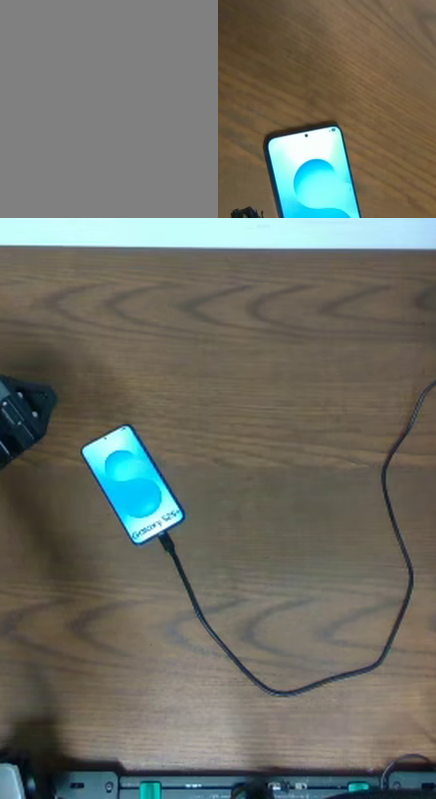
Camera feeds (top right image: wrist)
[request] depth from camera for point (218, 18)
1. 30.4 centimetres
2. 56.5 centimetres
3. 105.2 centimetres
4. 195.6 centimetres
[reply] 1
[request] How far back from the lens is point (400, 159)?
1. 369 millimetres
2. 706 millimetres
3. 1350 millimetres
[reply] 1
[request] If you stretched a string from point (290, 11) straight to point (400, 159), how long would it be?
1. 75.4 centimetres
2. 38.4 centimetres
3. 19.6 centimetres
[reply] 3
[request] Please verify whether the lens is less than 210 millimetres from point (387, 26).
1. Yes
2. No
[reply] 2
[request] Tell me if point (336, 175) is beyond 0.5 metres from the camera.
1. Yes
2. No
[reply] 2
